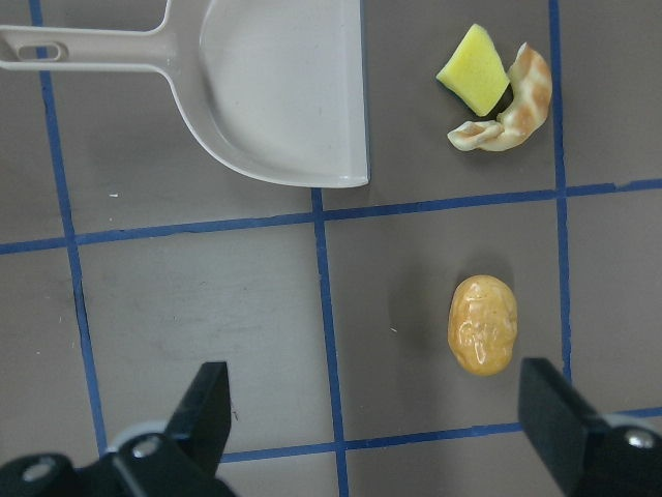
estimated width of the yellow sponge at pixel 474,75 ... 2in.
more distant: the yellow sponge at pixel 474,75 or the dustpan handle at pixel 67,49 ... The yellow sponge.
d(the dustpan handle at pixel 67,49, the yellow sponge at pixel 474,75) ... 13in.
